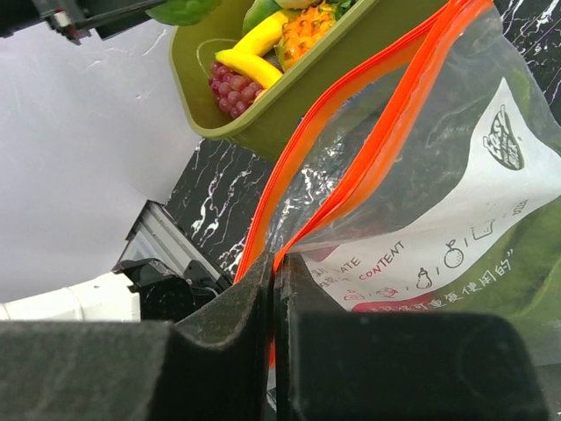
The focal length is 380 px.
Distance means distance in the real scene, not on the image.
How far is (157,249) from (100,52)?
13.55 inches

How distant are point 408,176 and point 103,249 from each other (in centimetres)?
74.2

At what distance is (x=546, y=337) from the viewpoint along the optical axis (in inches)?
11.54

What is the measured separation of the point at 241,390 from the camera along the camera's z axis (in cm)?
6.9

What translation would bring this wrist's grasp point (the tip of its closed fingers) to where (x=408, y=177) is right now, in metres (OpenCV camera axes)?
(0.051, -0.031, -0.004)

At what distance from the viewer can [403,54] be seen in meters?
0.163

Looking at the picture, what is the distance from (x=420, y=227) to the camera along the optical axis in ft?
0.502

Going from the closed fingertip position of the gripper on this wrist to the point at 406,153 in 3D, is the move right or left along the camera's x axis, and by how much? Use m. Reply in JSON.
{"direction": "right", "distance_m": 0.049}

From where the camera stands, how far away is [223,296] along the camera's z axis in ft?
0.325

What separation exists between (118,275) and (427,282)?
15.62 inches

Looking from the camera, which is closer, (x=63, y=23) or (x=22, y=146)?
(x=63, y=23)

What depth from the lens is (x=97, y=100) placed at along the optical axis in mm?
635

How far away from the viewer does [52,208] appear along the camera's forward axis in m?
0.670

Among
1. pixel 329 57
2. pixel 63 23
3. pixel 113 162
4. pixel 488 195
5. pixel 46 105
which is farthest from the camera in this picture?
pixel 113 162

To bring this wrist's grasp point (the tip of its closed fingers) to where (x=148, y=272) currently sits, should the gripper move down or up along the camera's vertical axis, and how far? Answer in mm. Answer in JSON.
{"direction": "down", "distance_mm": 58}

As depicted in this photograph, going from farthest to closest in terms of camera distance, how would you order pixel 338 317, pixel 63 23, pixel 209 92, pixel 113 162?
pixel 113 162, pixel 209 92, pixel 63 23, pixel 338 317

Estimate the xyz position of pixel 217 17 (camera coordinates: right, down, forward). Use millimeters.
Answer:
(-93, -289, 572)

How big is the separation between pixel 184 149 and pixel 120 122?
122 mm

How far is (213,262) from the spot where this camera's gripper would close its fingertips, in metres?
0.477

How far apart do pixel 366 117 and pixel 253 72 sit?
1.138ft

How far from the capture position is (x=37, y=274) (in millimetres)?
706

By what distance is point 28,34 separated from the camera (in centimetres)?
54.4

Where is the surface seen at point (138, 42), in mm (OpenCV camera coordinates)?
(-231, -275, 632)

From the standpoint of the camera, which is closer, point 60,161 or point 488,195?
point 488,195

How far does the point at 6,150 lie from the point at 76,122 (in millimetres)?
107

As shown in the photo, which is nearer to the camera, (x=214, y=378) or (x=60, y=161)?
(x=214, y=378)

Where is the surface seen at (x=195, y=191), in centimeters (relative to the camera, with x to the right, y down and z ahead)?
(-15.2, -3.4, 69.5)
